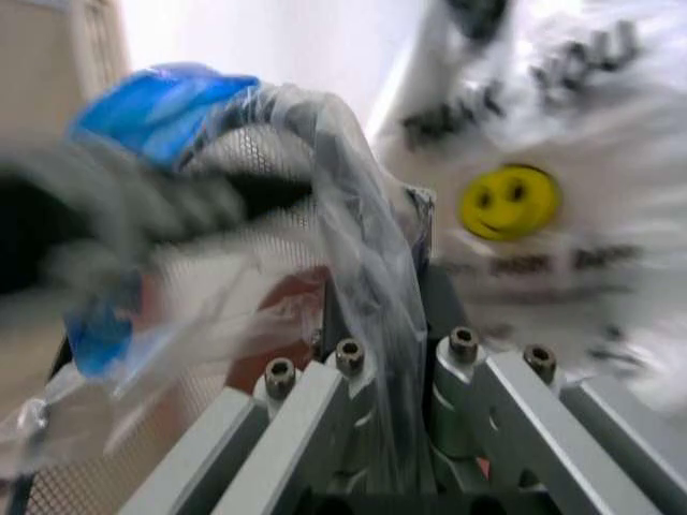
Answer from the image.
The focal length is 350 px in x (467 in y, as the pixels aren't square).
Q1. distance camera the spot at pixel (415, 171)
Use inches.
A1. 16.2 in from the camera.

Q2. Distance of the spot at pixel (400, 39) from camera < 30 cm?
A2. No

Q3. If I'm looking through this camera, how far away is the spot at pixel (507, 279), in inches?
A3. It's roughly 15.4 in from the lens.

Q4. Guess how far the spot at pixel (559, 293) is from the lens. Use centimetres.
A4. Its depth is about 36.2 cm.

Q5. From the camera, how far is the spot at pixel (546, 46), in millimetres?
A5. Approximately 332 mm.

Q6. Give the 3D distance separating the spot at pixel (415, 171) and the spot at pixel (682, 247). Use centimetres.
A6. I get 24.2 cm.

